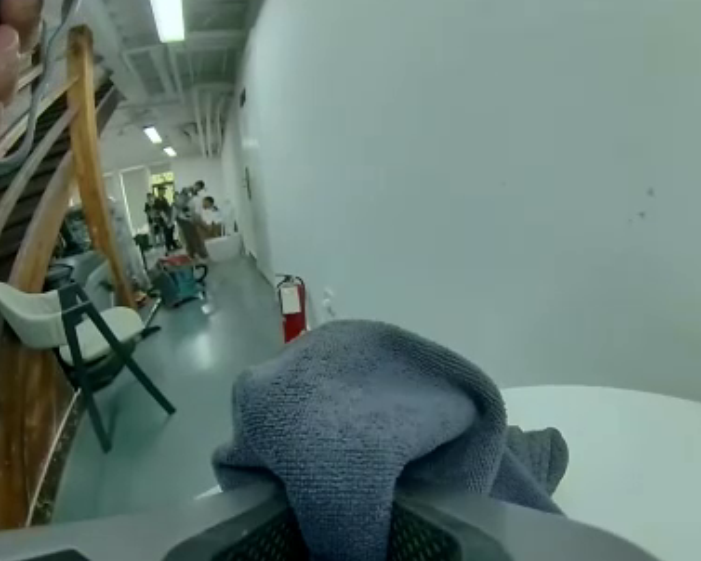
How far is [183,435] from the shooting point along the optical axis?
3.251 ft

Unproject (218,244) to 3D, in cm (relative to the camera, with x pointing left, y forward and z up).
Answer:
(200.6, 412.0, 60.4)

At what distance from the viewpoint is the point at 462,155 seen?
470mm

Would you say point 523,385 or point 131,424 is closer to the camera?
point 523,385

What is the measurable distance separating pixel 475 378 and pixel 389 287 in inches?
25.91

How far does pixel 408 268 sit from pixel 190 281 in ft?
8.11

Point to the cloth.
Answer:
[356,409]

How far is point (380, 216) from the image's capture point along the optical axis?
74.1 cm

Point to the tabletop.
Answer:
[700,480]

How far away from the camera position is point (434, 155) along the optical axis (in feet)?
1.74

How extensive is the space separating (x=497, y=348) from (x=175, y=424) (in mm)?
1338

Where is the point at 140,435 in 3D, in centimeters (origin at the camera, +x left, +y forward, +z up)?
(97.3, 96.5, -66.6)

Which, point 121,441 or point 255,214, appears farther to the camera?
point 255,214

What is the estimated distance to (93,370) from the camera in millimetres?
1183

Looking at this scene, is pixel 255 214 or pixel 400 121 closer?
pixel 400 121

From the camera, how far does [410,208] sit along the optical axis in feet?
2.05

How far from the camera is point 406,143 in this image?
23.57 inches

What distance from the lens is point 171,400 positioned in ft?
3.94

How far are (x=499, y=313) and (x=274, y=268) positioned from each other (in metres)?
2.10
